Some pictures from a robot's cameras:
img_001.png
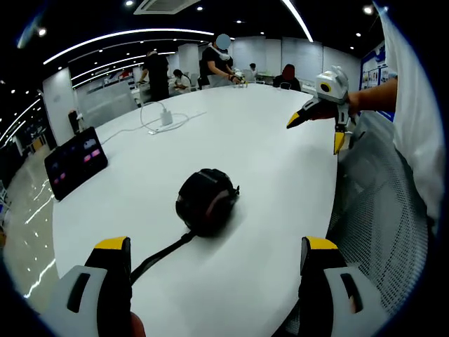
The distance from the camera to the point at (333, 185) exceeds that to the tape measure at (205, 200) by 4.1 inches.
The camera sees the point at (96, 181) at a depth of 12.4 inches.
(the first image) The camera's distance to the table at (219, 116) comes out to 24.9 inches.
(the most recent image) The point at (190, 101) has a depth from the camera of 36.4 inches.
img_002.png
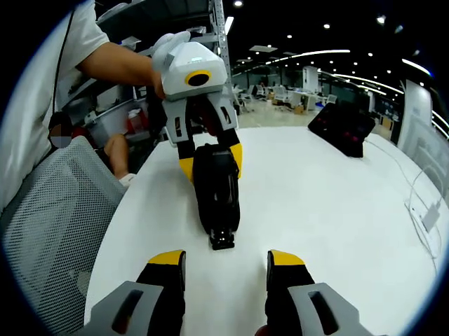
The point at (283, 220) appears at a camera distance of 6.9 inches.
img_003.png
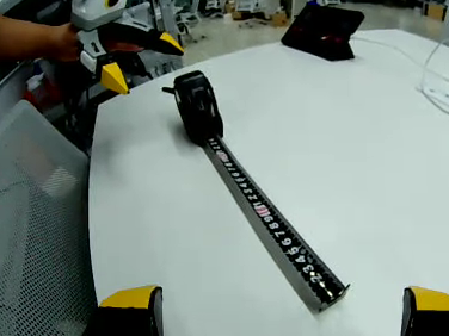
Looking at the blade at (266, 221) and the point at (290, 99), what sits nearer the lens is the blade at (266, 221).
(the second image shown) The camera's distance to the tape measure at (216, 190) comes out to 6.0 inches.
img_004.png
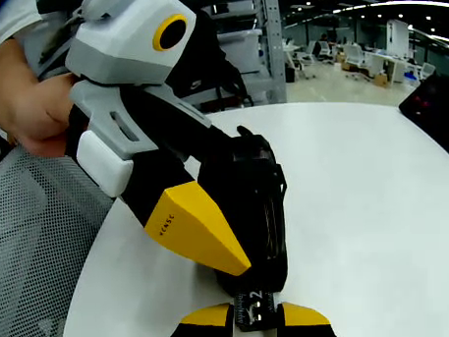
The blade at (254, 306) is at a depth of 4.2 inches.
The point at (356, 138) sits 10.4 inches from the camera.
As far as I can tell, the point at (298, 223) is 6.8 inches from the camera.
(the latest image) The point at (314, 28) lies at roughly 158.3 inches from the camera.
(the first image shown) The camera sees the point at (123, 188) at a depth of 11.6 inches.
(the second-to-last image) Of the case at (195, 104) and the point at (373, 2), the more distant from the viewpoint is the point at (373, 2).
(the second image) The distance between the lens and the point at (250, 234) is 6.6 inches.
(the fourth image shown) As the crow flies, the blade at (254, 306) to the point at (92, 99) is 6.0 inches.
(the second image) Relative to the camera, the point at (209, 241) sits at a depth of 6.5 inches.
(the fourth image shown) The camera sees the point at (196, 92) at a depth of 36.0 inches.
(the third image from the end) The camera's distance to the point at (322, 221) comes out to 6.4 inches.
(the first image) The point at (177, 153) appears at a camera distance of 15.8 inches.
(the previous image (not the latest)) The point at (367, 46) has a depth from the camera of 20.8 inches.
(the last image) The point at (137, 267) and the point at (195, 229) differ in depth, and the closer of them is the point at (195, 229).
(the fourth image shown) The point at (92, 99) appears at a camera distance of 3.7 inches.
